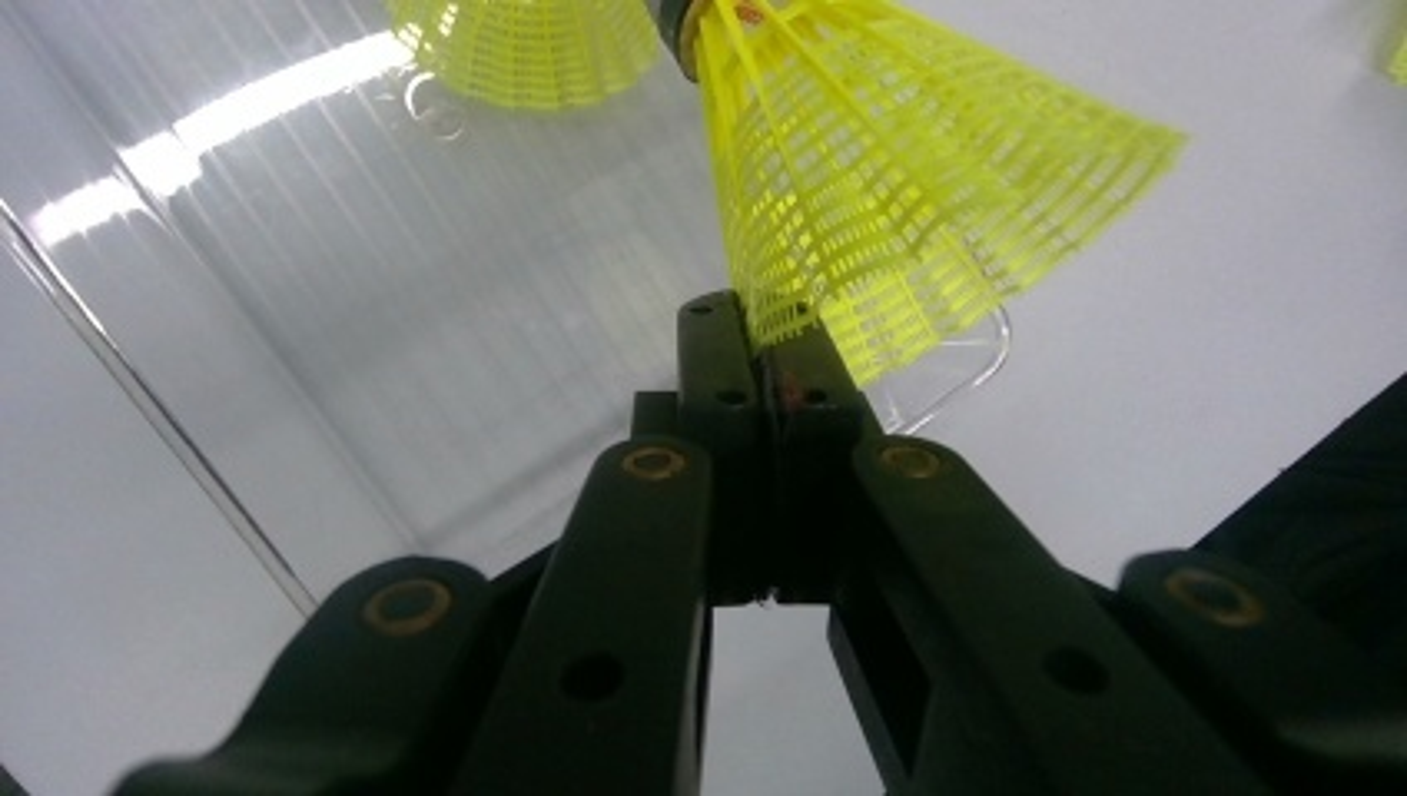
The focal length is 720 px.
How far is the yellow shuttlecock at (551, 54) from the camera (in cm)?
20.2
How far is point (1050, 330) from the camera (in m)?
0.26
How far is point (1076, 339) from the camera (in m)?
0.26
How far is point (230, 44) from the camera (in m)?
0.19
